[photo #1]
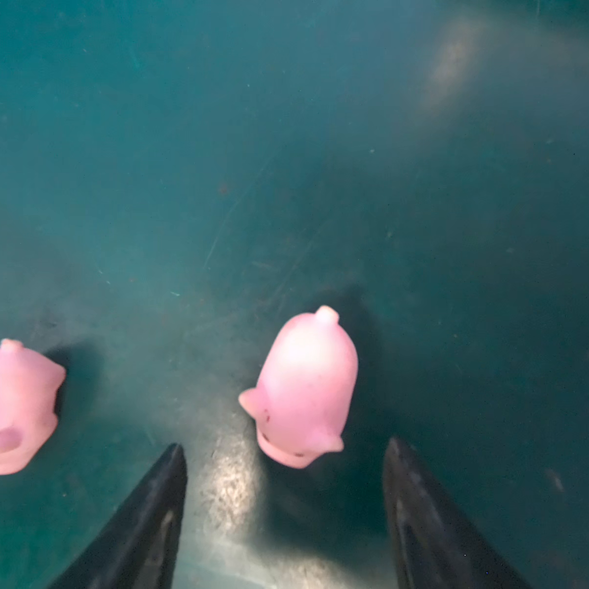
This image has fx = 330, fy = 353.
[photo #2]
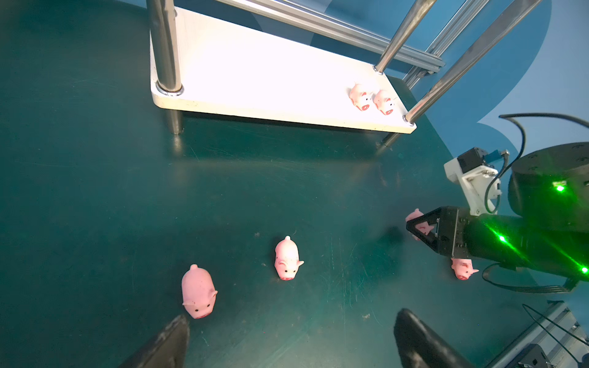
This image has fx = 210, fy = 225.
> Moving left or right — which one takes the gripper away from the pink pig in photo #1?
Right.
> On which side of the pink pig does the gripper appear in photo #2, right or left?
Right.
